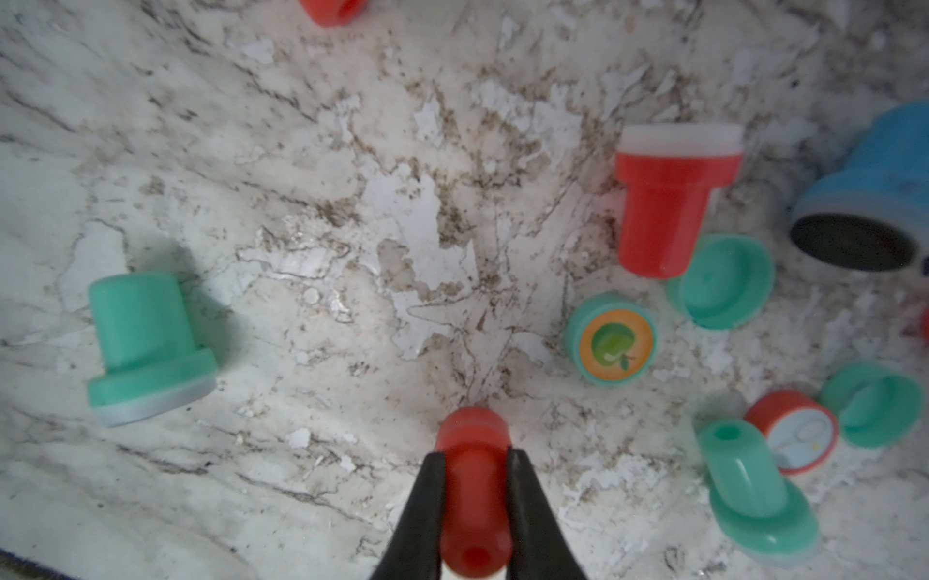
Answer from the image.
Q: Does the teal sticker disc @ x=611, y=347 measure less than 5 cm from side to side?
A: Yes.
Q: The red sticker disc @ x=792, y=432 — depth? Answer in cm. Digits only.
A: 10.8
Q: camera to the marble table @ x=352, y=200 distance pls
Answer in cm. Digits only.
A: 9.3
Q: Work out how far the teal sticker disc @ x=611, y=347 is from the camera's viewpoint. Answer in cm. Digits only.
A: 9.8
Q: What is the true 3D distance from the red sticker disc @ x=792, y=432 to the teal sticker disc @ x=611, y=347? Answer in cm. Digits only.
A: 7.1
Q: The teal stamp @ x=146, y=347 is how far from the camera? Answer in cm. Digits only.
A: 8.4
